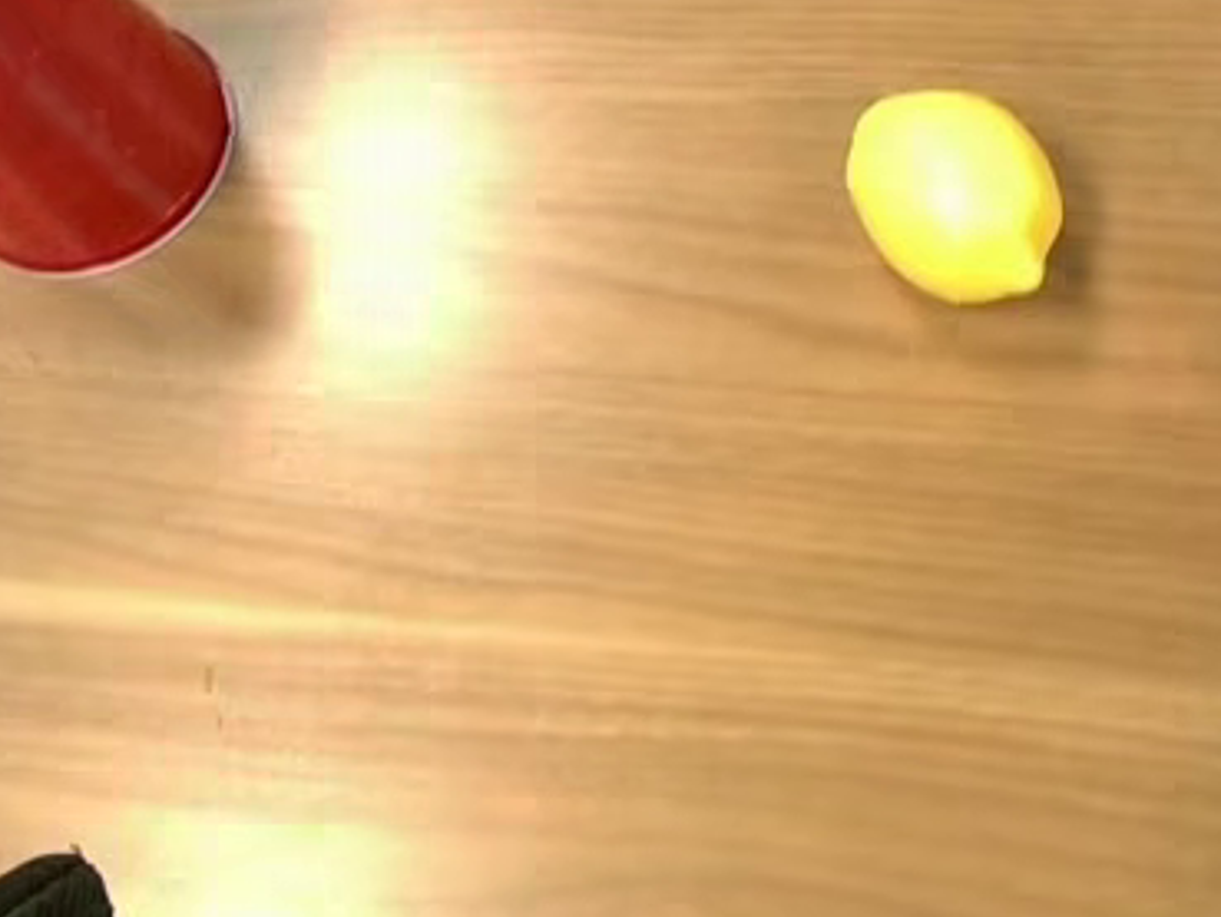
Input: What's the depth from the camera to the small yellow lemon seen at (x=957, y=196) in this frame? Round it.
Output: 33 centimeters.
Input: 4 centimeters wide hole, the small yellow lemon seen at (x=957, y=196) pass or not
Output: Nope.
